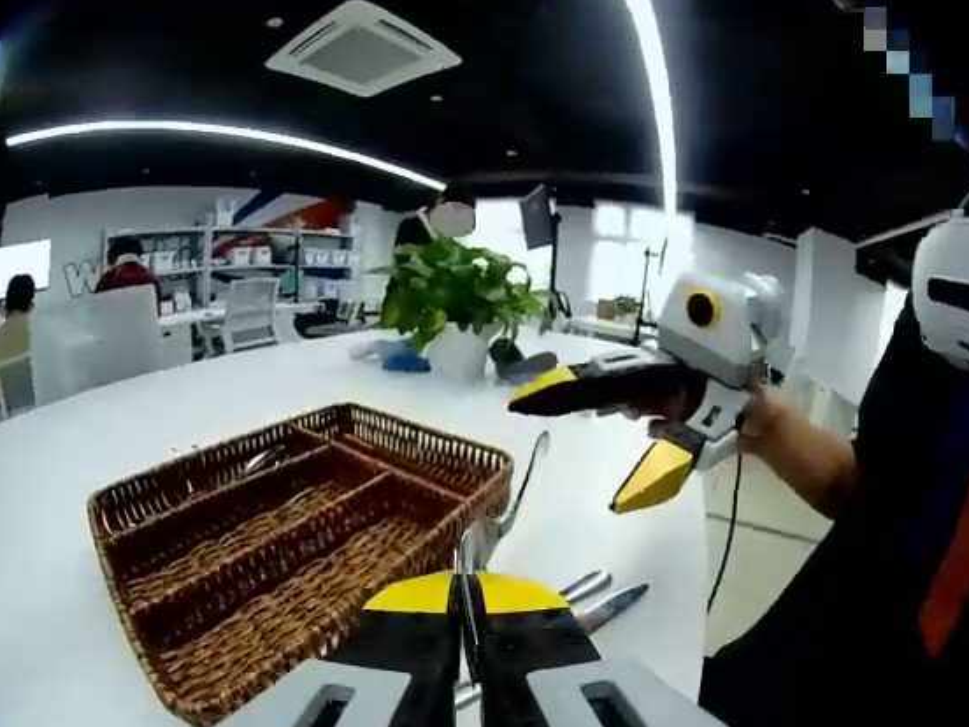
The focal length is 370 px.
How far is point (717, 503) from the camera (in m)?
1.590
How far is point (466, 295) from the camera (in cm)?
69.7
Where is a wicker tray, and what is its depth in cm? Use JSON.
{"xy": [237, 576], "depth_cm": 19.8}
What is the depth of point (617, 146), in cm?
277.6
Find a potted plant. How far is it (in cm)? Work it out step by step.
Position in the image: (453, 295)
Endpoints: (411, 342), (494, 253)
Size in the image = √((494 − 411)² + (342 − 253)²) = 122 px
Actual size ≈ 25.0 cm
Distance = focal length × actual size ÷ size in the image = 370 × 25.0 ÷ 122 = 75.8 cm
